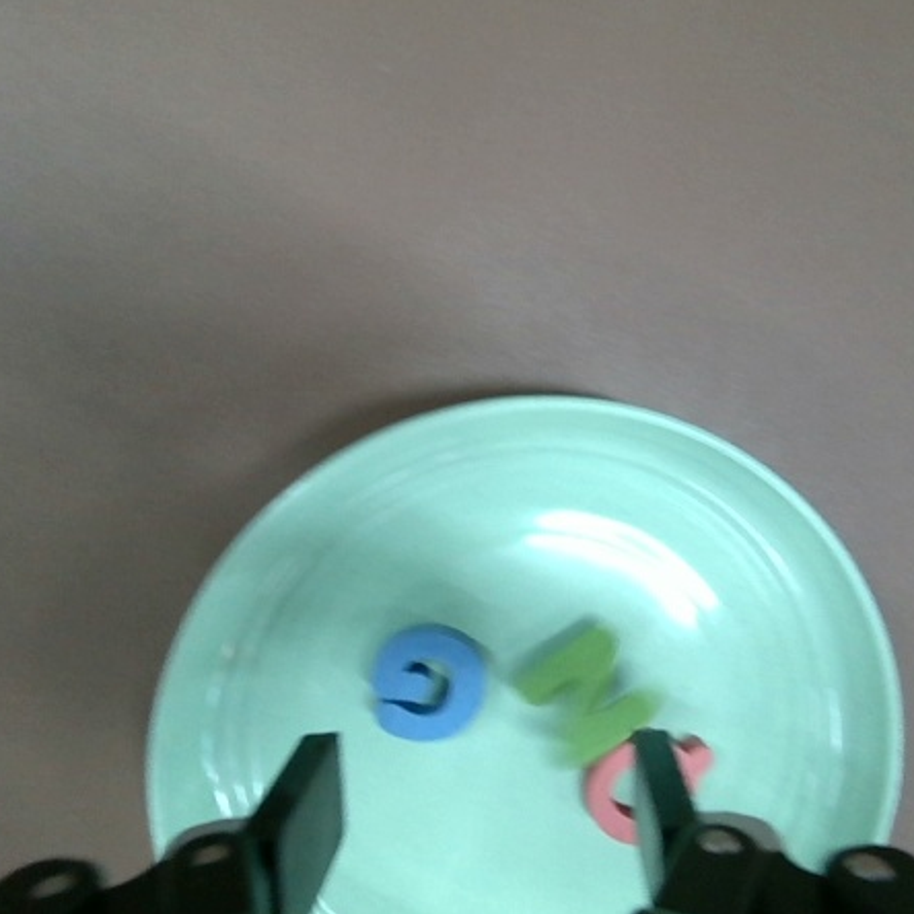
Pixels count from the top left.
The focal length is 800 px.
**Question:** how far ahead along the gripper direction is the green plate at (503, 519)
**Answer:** 5.8cm ahead.

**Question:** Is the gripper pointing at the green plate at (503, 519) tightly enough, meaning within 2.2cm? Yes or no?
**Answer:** no

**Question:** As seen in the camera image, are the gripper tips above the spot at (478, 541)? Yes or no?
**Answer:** No.

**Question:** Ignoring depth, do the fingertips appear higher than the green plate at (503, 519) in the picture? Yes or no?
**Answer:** No.

